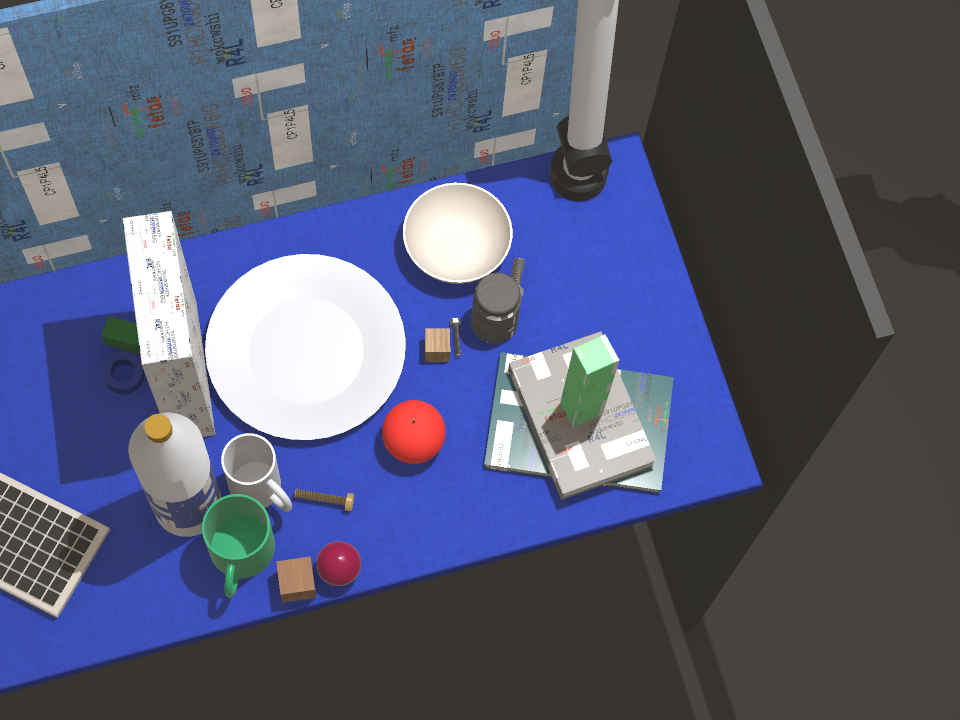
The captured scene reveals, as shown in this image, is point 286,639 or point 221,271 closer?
point 221,271

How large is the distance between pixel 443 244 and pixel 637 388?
335 mm

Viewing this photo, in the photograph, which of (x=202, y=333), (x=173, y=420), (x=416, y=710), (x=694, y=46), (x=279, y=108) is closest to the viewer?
(x=173, y=420)

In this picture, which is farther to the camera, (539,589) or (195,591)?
(539,589)

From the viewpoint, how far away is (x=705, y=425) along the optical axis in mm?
2431

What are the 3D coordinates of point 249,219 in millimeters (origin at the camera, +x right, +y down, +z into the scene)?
(-389, -237, 3076)

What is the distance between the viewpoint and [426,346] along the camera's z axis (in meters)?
2.42

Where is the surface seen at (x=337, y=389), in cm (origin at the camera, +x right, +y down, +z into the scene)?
(-18.9, 3.9, 242.4)

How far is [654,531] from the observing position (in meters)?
3.25

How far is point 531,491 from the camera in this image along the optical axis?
2.39 metres

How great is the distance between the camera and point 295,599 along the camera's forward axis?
2318mm

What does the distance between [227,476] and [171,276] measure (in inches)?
10.59

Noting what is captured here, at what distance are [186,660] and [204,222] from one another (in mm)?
761

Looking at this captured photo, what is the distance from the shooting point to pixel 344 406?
2.41 metres

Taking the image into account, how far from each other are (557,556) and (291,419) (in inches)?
38.41

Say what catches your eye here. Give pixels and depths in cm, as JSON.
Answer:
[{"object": "bottle", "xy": [174, 471], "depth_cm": 212.2}, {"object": "block", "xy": [437, 345], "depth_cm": 241.7}]

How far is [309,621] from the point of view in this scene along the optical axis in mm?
3192

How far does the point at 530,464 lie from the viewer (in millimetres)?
2385
